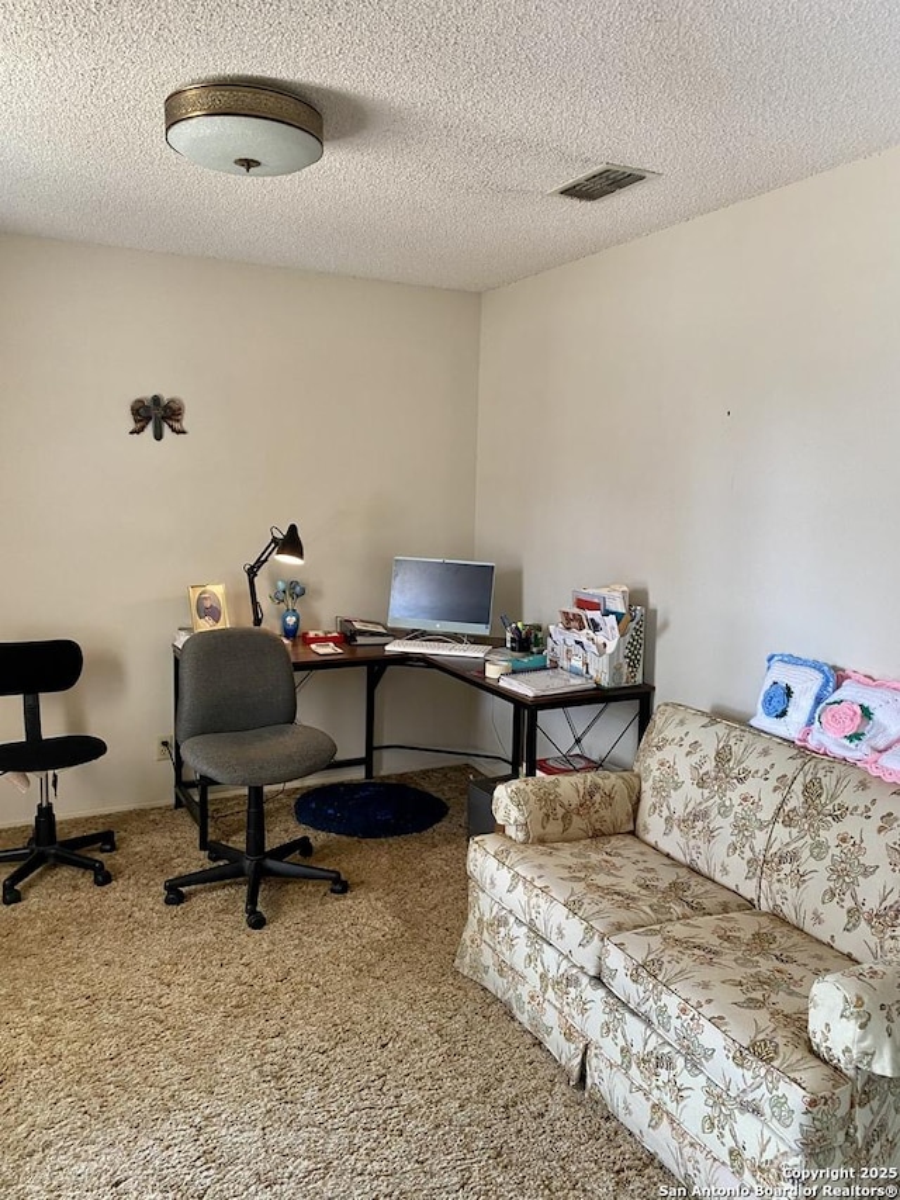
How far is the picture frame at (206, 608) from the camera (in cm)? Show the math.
Opposite edges: (208, 584), (208, 630)
True size ≈ 20.2 cm
Size in the image = 630 - 584 = 46 px
Focal length ≈ 950 px
Distance = focal length · true size / size in the image = 950 · 20.2 / 46 = 417.2 cm
